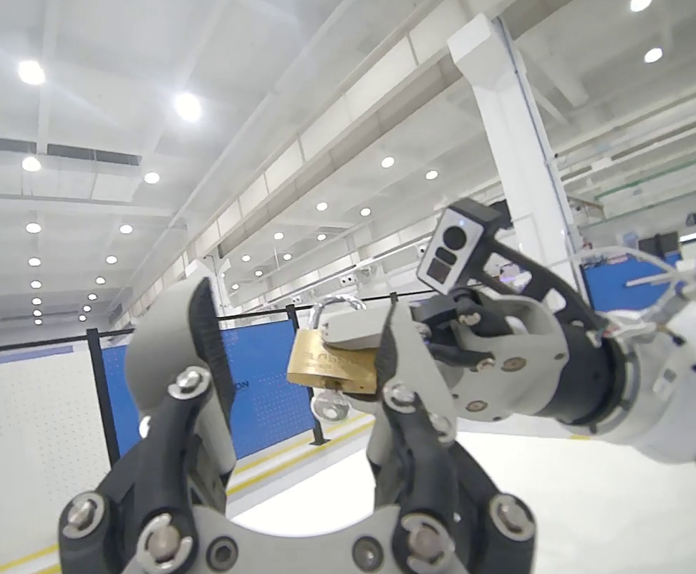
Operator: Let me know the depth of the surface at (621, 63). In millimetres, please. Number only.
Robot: 6130
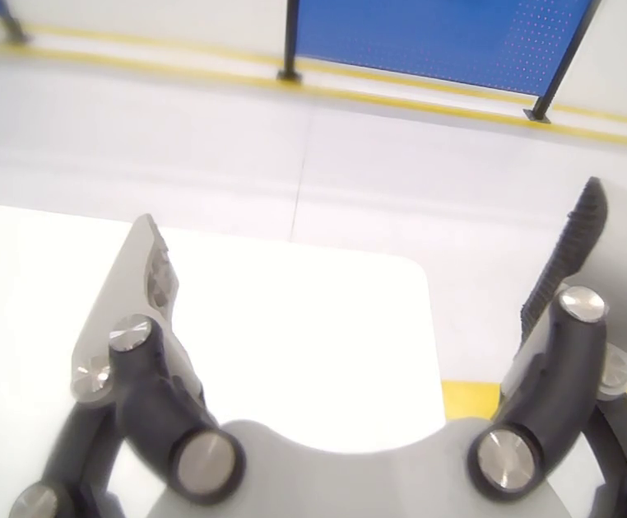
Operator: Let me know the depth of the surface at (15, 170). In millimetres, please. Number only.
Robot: 1423
